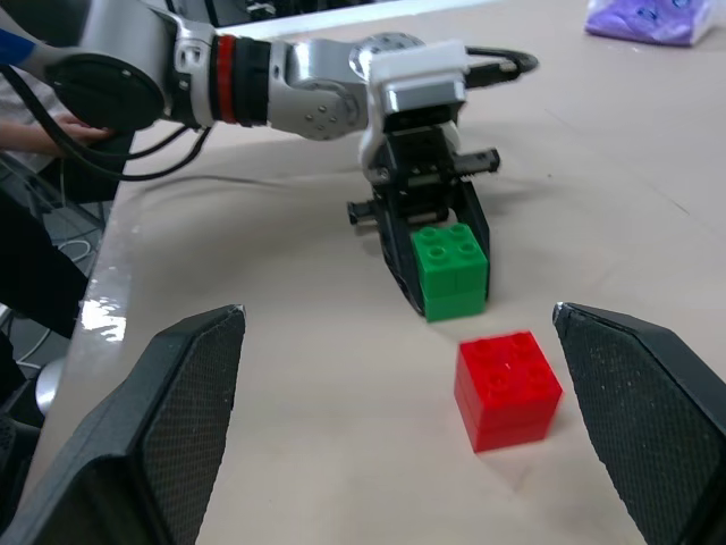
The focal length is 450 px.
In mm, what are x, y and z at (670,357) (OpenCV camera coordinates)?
(45, 12, 63)

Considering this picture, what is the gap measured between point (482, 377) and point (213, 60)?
210 millimetres

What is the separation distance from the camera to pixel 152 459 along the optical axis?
5.4 centimetres

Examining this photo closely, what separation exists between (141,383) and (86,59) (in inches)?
7.89

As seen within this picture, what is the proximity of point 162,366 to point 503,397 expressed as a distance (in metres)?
0.082

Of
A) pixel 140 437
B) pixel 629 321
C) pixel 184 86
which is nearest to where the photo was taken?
pixel 140 437

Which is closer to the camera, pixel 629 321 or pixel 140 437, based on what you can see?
pixel 140 437

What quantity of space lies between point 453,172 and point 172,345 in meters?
0.172

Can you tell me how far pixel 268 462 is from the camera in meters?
0.091

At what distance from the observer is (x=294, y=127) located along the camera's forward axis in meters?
0.256

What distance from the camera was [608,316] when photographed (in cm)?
7.8

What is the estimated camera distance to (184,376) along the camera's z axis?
0.062 meters

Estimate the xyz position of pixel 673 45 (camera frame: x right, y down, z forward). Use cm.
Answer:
(28.9, -20.6, 40.2)

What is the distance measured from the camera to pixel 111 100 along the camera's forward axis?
217 millimetres

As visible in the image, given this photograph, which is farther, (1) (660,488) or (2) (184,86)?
(2) (184,86)

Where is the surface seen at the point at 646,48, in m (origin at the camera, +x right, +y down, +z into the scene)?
(0.264, -0.205, 0.403)

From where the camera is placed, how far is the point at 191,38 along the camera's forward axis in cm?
23.0

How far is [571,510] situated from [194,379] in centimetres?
7.9

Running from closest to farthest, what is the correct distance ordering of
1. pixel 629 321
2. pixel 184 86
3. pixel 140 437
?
pixel 140 437, pixel 629 321, pixel 184 86

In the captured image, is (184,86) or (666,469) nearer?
(666,469)

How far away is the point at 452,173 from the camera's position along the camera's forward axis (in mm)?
211

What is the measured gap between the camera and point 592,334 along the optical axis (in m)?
0.079

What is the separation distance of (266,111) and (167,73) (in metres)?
0.053
